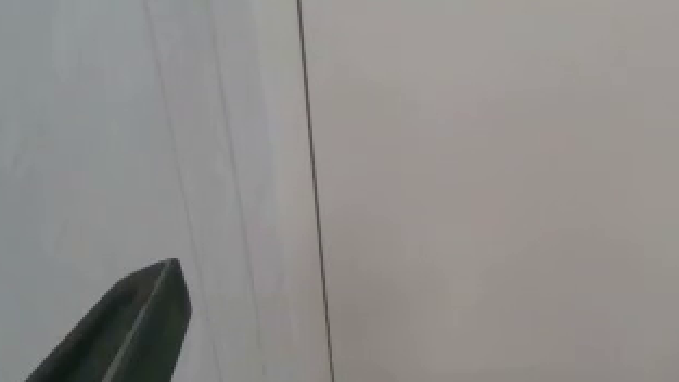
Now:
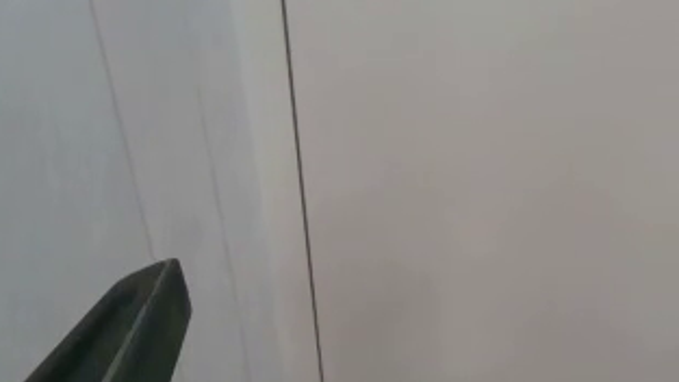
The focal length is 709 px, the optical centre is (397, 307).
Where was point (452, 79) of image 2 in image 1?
[449, 66]
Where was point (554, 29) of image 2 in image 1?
[540, 20]
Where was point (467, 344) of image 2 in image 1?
[465, 315]
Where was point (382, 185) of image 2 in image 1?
[386, 165]
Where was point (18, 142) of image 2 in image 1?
[86, 106]
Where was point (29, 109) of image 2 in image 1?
[94, 79]
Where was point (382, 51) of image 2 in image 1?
[386, 41]
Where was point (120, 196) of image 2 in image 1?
[161, 161]
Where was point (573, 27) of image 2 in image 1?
[558, 18]
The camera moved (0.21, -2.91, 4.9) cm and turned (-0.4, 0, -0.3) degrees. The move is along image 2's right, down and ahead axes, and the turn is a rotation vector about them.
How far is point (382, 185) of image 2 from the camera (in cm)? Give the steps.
In image 1: (386, 165)
Lens distortion: small
With the camera's turn undone = (386, 165) rotated by (0.4, 0, 0.3) degrees = (387, 160)
Shift in y = 160 − 185 = -25 px
Pixels from centre = 160 − 307 = -147 px
Depth = (focal length × move down − pixels from centre × move ahead) ÷ shift = (709 × (-2.91) − (-147) × 4.9) ÷ (-25) = (-2063.19 − (-720.3)) ÷ (-25) = -1342.89 ÷ (-25) = 53.7 cm
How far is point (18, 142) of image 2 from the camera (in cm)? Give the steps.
In image 1: (86, 106)
Lens distortion: small
With the camera's turn undone = (86, 106) rotated by (0.4, 0, 0.3) degrees = (86, 99)
Shift in x = 86 − 18 = 68 px
Pixels from centre = 86 − 397 = -311 px
Depth = (focal length × move right − pixels from centre × move ahead) ÷ shift = (709 × 0.21 − (-311) × 4.9) ÷ 68 = (148.89 − (-1523.9)) ÷ 68 = 1672.79 ÷ 68 = 24.6 cm
